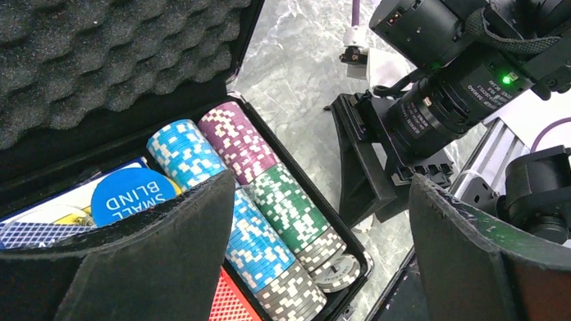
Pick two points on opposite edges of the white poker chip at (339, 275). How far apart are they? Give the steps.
Real size ≈ 2.1 cm
Edge pixels: (331, 264), (348, 286)
Apparent size = √((348 − 331)² + (286 − 264)²) = 28 px
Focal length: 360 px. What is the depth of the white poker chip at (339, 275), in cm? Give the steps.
Depth = focal length × real size / apparent size = 360 × 2.1 / 28 = 27.0 cm
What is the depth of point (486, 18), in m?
0.22
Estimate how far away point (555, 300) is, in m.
0.05
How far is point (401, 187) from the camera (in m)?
0.32
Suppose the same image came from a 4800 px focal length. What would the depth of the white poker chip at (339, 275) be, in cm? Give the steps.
Depth = focal length × real size / apparent size = 4800 × 2.1 / 28 = 360.0 cm
